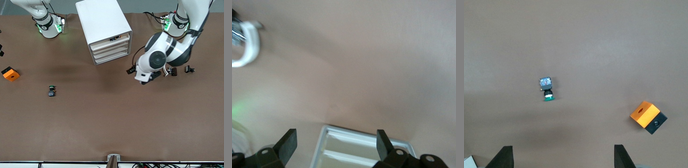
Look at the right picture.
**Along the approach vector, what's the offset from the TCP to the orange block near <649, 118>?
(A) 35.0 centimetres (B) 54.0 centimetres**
A

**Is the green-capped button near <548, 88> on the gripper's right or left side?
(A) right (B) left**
B

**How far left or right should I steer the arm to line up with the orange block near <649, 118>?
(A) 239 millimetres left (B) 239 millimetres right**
B

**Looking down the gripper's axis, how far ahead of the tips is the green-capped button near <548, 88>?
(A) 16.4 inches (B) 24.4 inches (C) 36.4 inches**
A

